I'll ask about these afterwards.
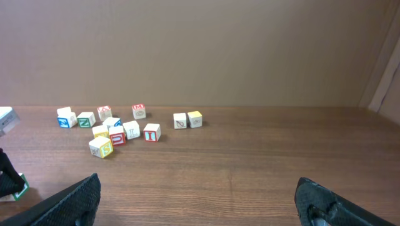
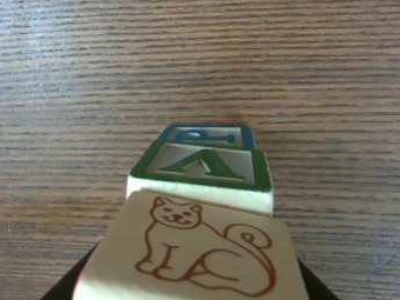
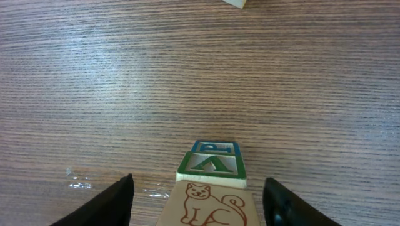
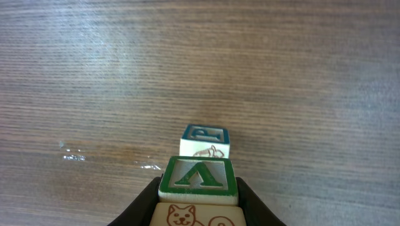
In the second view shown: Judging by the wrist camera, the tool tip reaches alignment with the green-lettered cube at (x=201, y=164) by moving up.
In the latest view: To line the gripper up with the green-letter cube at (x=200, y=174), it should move zero centimetres to the right and one centimetre up.
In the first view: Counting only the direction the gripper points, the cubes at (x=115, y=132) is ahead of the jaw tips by thirty centimetres.
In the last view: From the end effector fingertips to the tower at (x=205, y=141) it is three centimetres.
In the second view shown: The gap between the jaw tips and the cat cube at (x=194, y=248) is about three centimetres.
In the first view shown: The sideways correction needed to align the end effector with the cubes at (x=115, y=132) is eighteen centimetres to the left.
